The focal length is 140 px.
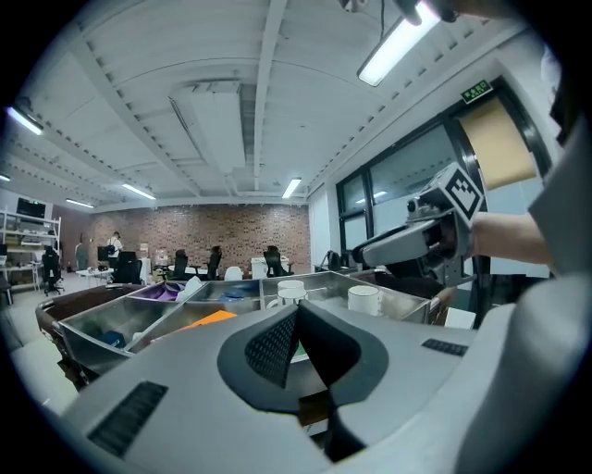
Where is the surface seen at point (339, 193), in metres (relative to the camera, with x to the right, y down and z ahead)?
(1.037, -1.022, 3.315)

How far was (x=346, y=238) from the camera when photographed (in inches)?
127.66

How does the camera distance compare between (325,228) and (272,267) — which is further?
(325,228)

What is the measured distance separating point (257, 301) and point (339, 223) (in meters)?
3.212

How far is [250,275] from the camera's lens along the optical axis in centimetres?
369.4

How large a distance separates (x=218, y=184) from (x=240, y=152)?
1.989m

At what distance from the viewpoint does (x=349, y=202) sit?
3113mm

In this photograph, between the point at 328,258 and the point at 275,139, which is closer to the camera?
the point at 275,139

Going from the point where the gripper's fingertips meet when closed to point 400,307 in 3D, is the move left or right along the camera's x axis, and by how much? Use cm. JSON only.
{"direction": "right", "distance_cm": 27.1}

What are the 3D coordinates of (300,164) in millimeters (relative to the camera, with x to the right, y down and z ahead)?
(42, -1534, 2832)

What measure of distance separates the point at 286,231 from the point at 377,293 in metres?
3.904

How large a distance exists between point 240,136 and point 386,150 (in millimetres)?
2353

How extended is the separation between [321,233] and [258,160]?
7.446 feet

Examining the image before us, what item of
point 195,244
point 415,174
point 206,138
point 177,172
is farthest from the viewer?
point 195,244

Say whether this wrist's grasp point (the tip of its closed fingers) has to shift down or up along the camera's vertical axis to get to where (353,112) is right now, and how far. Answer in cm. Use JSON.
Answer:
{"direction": "up", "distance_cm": 173.8}

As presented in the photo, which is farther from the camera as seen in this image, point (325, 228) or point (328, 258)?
point (325, 228)

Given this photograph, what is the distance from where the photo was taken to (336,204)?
10.938 ft

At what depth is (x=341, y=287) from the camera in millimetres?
554

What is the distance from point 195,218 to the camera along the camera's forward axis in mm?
3397

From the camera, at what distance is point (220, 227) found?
3.603m

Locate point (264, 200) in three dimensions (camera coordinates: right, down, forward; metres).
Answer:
(-0.997, -1.013, 3.949)

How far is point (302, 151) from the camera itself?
239.9 centimetres

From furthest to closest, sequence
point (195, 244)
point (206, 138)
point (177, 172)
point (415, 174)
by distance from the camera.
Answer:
point (195, 244) > point (177, 172) > point (415, 174) > point (206, 138)

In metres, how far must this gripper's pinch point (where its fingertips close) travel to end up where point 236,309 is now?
0.300

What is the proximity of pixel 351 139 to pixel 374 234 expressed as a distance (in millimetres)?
1788

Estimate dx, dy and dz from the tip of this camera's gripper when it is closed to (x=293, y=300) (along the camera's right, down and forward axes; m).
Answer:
(-0.018, 0.098, 0.195)

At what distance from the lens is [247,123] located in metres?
1.595
